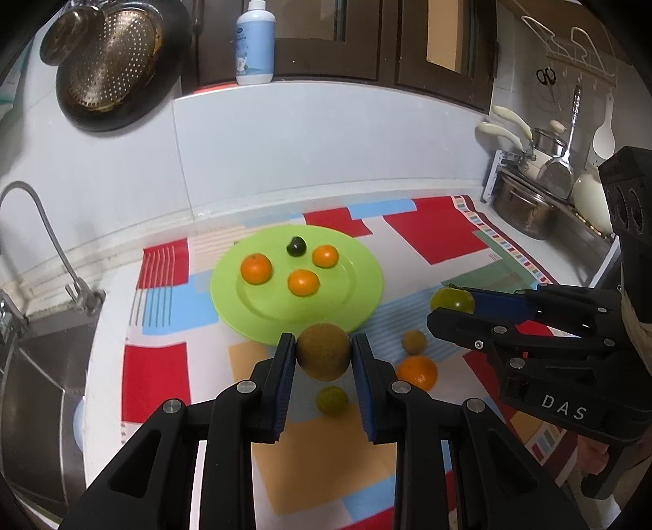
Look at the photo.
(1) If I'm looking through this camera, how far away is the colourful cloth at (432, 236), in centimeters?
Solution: 42.7 cm
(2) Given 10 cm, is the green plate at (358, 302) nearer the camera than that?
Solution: no
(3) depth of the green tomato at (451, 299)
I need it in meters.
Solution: 0.144 m
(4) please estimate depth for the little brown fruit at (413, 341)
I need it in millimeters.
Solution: 241 mm
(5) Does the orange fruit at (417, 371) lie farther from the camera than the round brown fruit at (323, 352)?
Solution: yes
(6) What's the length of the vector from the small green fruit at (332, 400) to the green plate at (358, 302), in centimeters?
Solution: 12.6 cm
